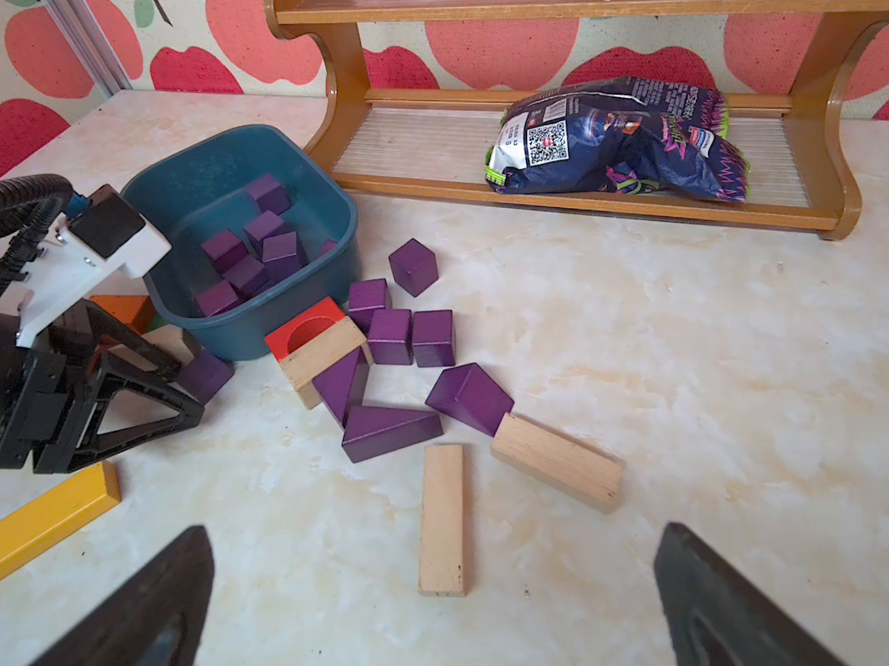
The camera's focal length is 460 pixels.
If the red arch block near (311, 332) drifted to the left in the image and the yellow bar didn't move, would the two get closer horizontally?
yes
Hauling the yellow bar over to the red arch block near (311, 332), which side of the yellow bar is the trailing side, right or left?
left
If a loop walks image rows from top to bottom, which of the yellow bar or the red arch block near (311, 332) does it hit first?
the red arch block
